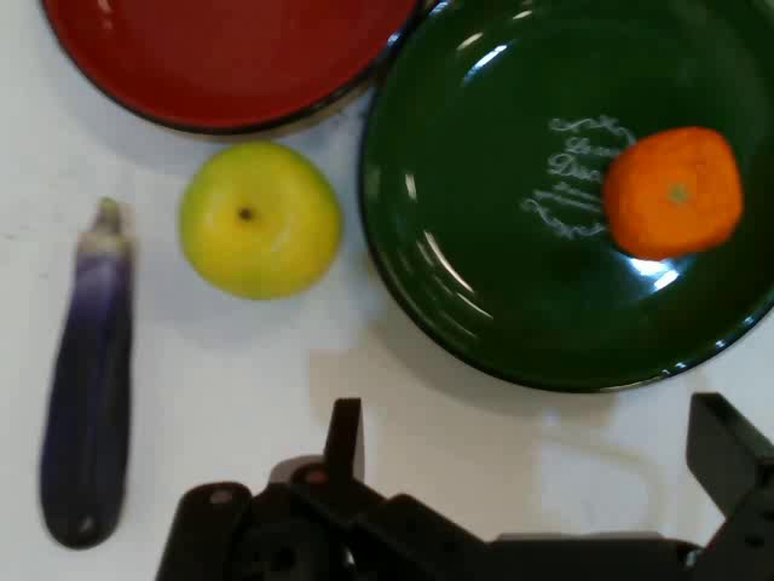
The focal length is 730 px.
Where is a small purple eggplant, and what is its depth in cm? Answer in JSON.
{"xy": [88, 389], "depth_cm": 43.6}
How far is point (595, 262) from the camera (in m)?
0.389
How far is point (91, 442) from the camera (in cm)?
43.5
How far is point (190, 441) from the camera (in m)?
0.442
